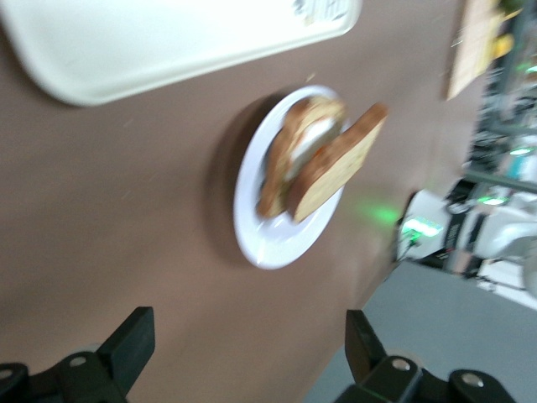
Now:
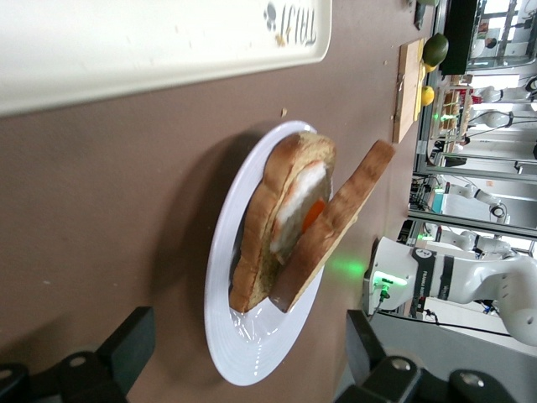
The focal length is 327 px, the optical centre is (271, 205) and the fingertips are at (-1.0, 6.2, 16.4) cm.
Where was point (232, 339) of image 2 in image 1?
[255, 233]
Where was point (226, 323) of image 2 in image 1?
[252, 224]
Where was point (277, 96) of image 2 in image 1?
[305, 65]
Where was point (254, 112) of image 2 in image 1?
[283, 79]
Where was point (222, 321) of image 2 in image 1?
[248, 219]
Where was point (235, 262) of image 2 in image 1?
[262, 185]
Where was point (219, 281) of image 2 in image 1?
[246, 192]
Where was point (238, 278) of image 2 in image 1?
[263, 195]
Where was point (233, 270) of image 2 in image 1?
[261, 191]
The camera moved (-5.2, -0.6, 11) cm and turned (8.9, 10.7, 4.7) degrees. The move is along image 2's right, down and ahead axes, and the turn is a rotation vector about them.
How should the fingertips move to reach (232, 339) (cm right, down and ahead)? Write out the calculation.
In image 1: (255, 233)
Lens distortion: small
With the camera's turn undone = (255, 233) rotated by (-8.9, -10.7, -4.7) degrees = (196, 291)
Shift in y = 291 - 339 = -48 px
Pixels from centre = 291 - 205 = 86 px
Depth = (focal length * move down - pixels from centre * move ahead) / shift = (327 * (-0.6) - 86 * 11) / (-48) = (-196.2 - 946) / (-48) = -1142.2 / (-48) = 23.8 cm
Right of the camera = (x - centre x) * depth / focal length = (232 - 271) * 23.8 / 327 = -2.8 cm
Down from the camera = (y - centre y) * depth / focal length = (339 - 205) * 23.8 / 327 = 9.8 cm
Offset = (right, down, depth) - fingertips = (-2.8, 9.8, 23.8) - (-1.0, 6.2, 16.4) = (-1.8, 3.6, 7.4) cm
Would the fingertips close on that exact spot? no
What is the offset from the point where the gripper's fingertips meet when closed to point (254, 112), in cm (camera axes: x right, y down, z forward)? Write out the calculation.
In image 1: (283, 79)
Lens distortion: small
With the camera's turn undone = (283, 79) rotated by (-8.9, -10.7, -4.7) degrees = (214, 135)
Shift in x = 214 - 254 = -40 px
Pixels from centre = 214 - 271 = -57 px
Depth = (focal length * move right - pixels from centre * move ahead) / shift = (327 * (-5.2) - (-57) * 11) / (-40) = (-1700.4 - (-627)) / (-40) = -1073.4 / (-40) = 26.8 cm
Right of the camera = (x - centre x) * depth / focal length = (254 - 271) * 26.8 / 327 = -1.4 cm
Down from the camera = (y - centre y) * depth / focal length = (112 - 205) * 26.8 / 327 = -7.6 cm
Offset = (right, down, depth) - fingertips = (-1.4, -7.6, 26.8) - (-1.0, 6.2, 16.4) = (-0.4, -13.8, 10.4) cm
Would the fingertips close on that exact spot? no
